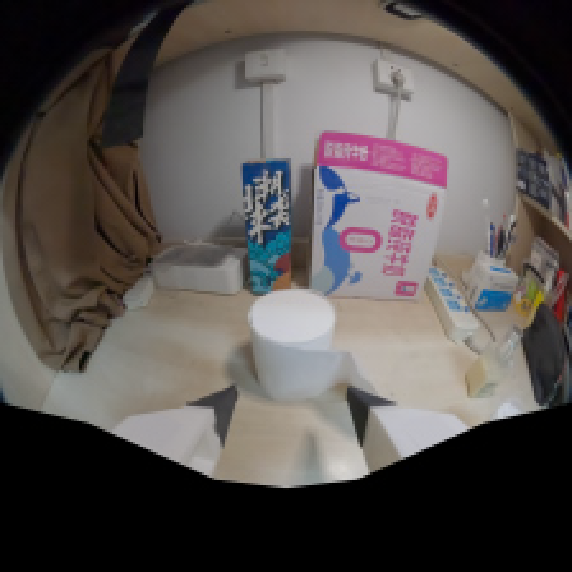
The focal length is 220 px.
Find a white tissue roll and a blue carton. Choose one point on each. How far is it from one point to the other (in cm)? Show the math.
White tissue roll: at (292, 340), depth ≈ 18.0 cm
Blue carton: at (266, 225), depth ≈ 33.5 cm
Difference across the image ≈ 14.3 cm
Depth difference = 33.5 − 18.0 = 15.5 cm
Straight-line distance = √(difference across the image² + depth difference²) = √(14.3² + 15.5²) = 21.1 cm
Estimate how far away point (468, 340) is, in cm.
27.9
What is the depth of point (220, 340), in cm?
31.7
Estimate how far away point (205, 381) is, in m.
0.255
